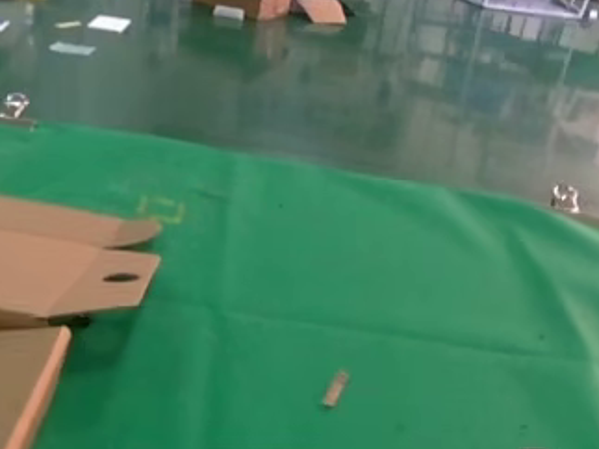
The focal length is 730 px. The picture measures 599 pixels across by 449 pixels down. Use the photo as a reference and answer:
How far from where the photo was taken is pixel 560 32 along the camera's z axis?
4.79 metres

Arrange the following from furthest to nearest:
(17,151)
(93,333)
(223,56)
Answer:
(223,56), (17,151), (93,333)

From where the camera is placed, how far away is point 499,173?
2791 mm

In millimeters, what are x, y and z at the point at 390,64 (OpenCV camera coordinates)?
(455, -815, 3702)

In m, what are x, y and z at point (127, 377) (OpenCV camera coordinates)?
(-0.103, 0.091, 0.432)

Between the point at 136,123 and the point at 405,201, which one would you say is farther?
the point at 136,123

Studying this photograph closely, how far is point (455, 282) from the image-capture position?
602 millimetres

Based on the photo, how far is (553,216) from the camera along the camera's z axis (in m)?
0.74

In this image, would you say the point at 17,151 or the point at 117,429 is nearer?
the point at 117,429

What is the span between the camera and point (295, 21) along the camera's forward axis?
4.08 m

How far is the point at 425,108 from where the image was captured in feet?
10.65

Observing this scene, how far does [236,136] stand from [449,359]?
2224 millimetres

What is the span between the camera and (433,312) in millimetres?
558

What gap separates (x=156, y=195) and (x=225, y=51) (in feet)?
9.71

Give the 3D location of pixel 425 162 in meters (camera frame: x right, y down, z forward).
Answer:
(0.462, -0.235, 2.768)

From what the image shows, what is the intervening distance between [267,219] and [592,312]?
0.872 feet

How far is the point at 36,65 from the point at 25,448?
111.99 inches

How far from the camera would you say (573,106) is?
3587 mm

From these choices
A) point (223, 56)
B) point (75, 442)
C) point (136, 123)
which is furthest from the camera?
point (223, 56)

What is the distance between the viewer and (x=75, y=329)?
459 millimetres

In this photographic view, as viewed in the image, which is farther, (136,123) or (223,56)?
(223,56)

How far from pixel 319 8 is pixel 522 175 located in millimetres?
1860

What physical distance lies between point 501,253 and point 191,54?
9.486 feet
